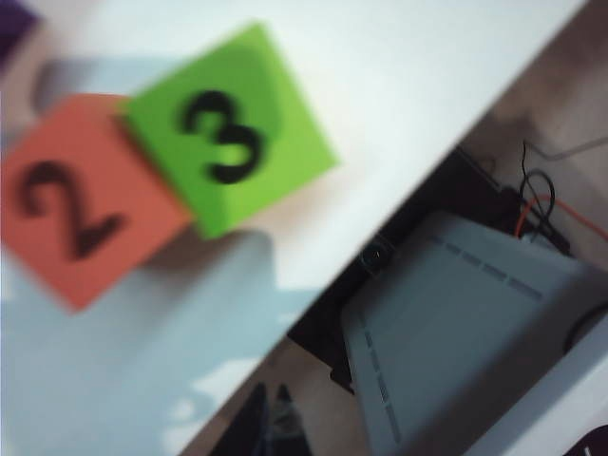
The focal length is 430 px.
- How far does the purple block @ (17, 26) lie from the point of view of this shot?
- I'd estimate 15.3 cm.
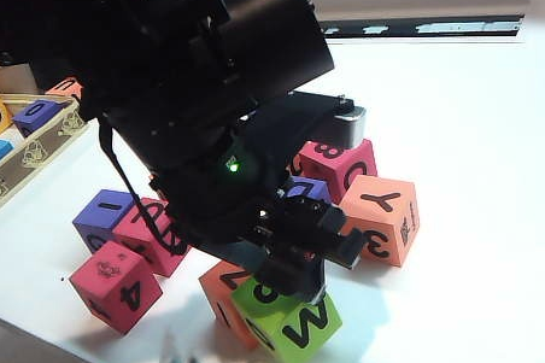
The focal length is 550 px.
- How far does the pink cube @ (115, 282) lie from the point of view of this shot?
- I'd estimate 46.1 cm.
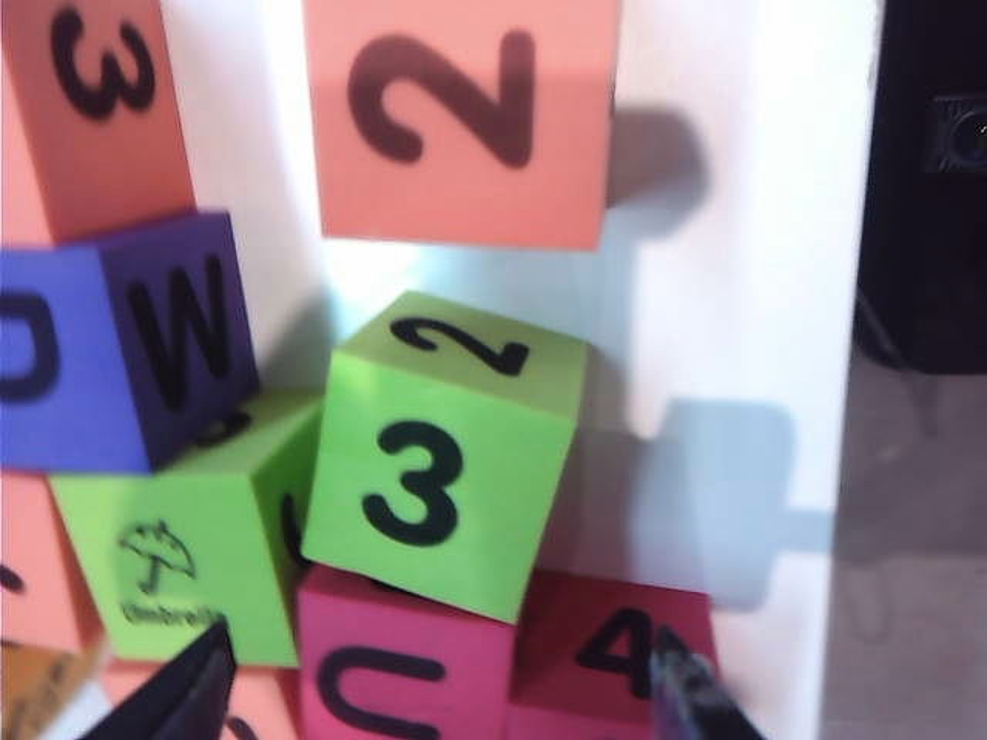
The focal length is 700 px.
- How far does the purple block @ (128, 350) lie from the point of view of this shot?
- I'd estimate 14.6 cm.
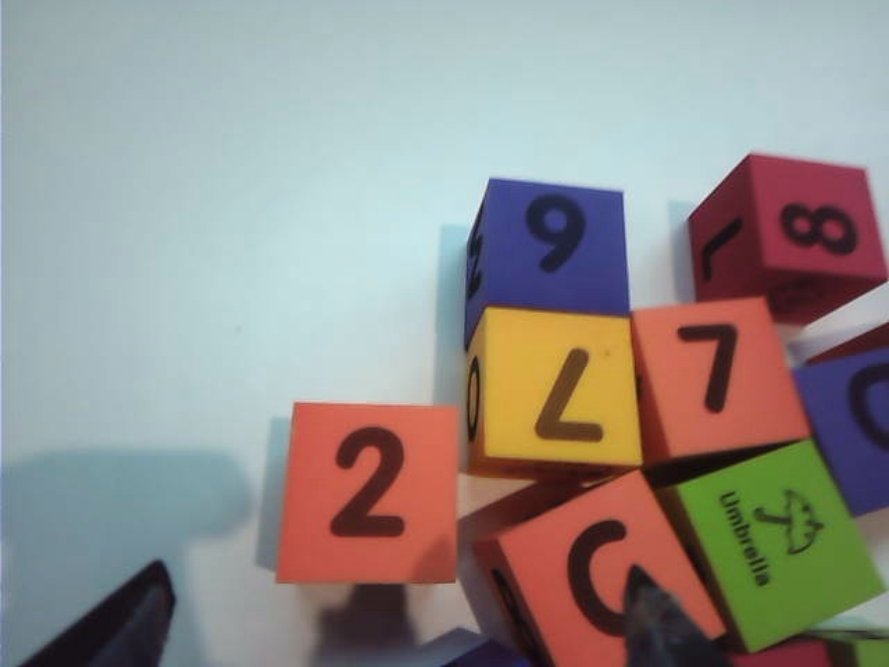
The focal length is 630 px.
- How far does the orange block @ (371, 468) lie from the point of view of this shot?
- I'd estimate 18.4 cm.
